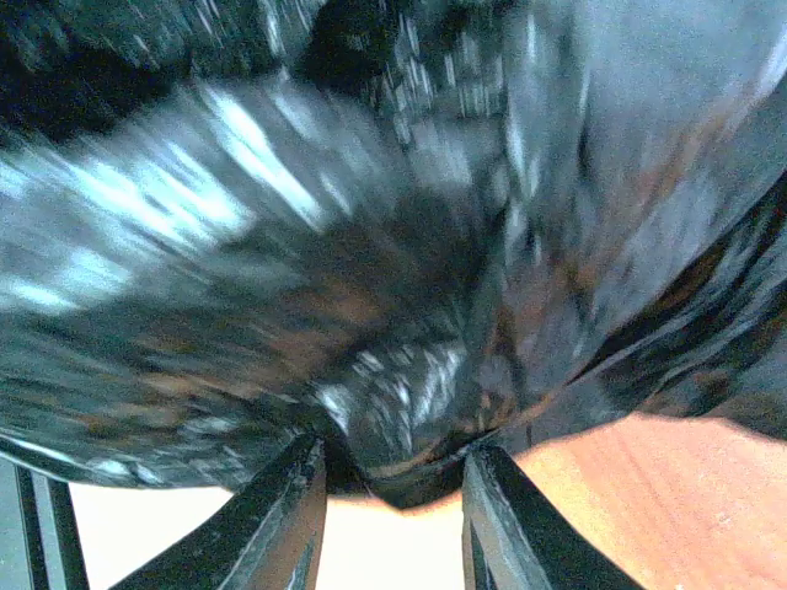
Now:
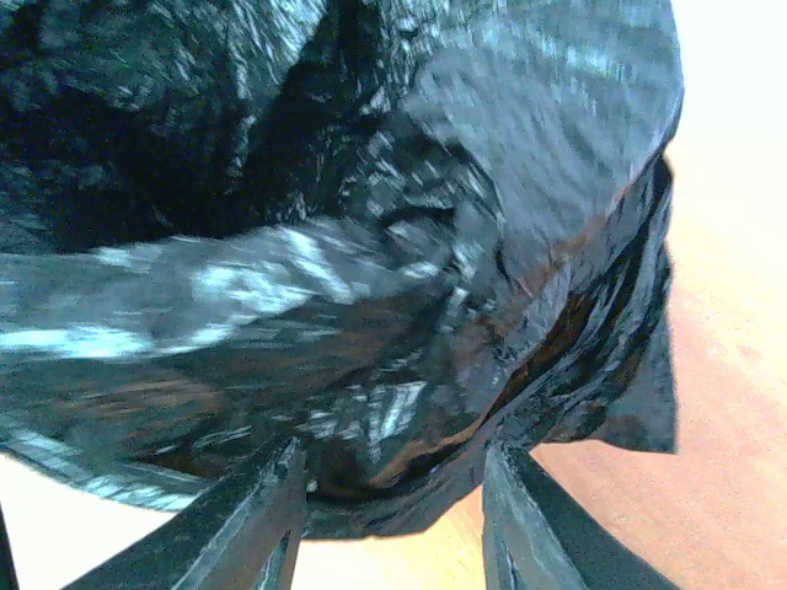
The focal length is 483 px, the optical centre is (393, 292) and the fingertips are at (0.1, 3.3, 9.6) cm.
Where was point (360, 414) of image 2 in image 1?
[384, 396]
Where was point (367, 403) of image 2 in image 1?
[390, 383]
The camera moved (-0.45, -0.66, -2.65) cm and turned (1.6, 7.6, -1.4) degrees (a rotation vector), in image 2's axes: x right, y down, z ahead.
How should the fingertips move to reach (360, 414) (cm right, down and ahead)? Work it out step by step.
Same point in image 1: (384, 396)
Lens distortion: small
Without the rotation = (384, 396) rotated by (-1.6, -7.6, 1.4) degrees = (316, 410)
Shift in x = 316 - 360 = -44 px
Pixels from centre = 316 - 393 = -77 px
Depth = (focal length * move right - pixels from centre * move ahead) / shift = (483 * (-0.45) - (-77) * (-2.65)) / (-44) = (-217.35 - 204.05) / (-44) = -421.4 / (-44) = 9.6 cm
Right of the camera = (x - centre x) * depth / focal length = (360 - 393) * 9.6 / 483 = -0.7 cm
Down from the camera = (y - centre y) * depth / focal length = (414 - 292) * 9.6 / 483 = 2.4 cm
Offset = (right, down, depth) - fingertips = (-0.7, 2.4, 9.6) - (0.1, 3.3, 9.6) = (-0.8, -0.9, 0.0) cm
Would closing now pinch that exact spot? yes
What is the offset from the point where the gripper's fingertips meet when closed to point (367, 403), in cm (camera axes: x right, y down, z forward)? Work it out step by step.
Same point in image 1: (390, 383)
Lens distortion: small
Without the rotation = (390, 383) rotated by (-1.6, -7.6, 1.4) degrees = (323, 397)
Shift in x = 323 - 367 = -44 px
Pixels from centre = 323 - 393 = -70 px
Depth = (focal length * move right - pixels from centre * move ahead) / shift = (483 * (-0.45) - (-70) * (-2.65)) / (-44) = (-217.35 - 185.5) / (-44) = -402.85 / (-44) = 9.2 cm
Right of the camera = (x - centre x) * depth / focal length = (367 - 393) * 9.2 / 483 = -0.5 cm
Down from the camera = (y - centre y) * depth / focal length = (403 - 292) * 9.2 / 483 = 2.1 cm
Offset = (right, down, depth) - fingertips = (-0.5, 2.1, 9.2) - (0.1, 3.3, 9.6) = (-0.6, -1.2, -0.4) cm
Would closing now pinch that exact spot? maybe
